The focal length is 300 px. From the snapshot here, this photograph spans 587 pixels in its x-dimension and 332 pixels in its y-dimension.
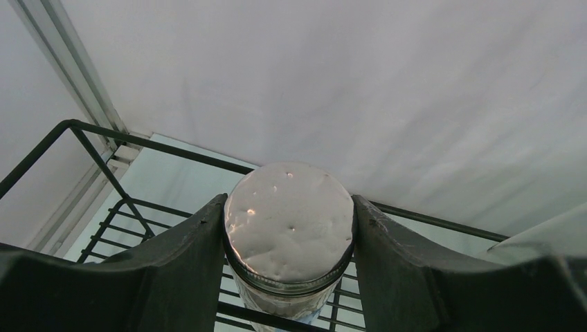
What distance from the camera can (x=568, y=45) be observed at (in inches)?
9.15

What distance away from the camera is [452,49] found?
257mm

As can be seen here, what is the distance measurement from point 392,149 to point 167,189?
32.0cm

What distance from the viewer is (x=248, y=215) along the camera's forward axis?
12.6 cm

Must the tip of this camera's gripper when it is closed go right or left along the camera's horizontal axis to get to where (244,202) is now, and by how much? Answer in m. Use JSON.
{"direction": "left", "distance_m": 0.021}

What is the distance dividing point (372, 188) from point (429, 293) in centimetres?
40.0

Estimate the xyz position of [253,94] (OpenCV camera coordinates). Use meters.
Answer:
(-0.051, -0.087, 0.360)

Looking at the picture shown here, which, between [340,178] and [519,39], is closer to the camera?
[519,39]

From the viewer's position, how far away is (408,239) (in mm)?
91

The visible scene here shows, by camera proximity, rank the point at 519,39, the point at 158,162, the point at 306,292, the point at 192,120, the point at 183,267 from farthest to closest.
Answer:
the point at 158,162, the point at 192,120, the point at 519,39, the point at 306,292, the point at 183,267

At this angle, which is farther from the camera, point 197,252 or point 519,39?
point 519,39

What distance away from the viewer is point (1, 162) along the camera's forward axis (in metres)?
0.336

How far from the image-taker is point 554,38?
0.756 ft

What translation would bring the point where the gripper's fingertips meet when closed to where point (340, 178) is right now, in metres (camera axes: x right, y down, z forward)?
(0.069, -0.001, 0.304)

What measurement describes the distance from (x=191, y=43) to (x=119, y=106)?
20.6cm

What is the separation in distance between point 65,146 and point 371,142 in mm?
422

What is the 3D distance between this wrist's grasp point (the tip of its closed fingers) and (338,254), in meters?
0.040

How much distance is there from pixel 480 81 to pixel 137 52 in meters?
0.372

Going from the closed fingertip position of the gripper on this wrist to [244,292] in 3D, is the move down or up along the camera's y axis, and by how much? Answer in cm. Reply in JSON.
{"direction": "down", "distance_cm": 3.9}

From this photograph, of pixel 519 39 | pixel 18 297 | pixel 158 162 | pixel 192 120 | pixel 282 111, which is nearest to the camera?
pixel 18 297

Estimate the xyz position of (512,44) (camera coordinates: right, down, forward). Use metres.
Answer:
(0.178, -0.100, 0.241)

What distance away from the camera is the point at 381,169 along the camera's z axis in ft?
1.360

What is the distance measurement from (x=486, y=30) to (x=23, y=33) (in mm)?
452

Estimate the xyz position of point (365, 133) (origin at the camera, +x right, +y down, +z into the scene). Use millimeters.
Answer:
(85, -41, 364)

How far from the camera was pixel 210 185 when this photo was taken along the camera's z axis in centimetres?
44.7

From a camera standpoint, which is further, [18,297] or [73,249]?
[73,249]

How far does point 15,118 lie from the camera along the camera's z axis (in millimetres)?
336
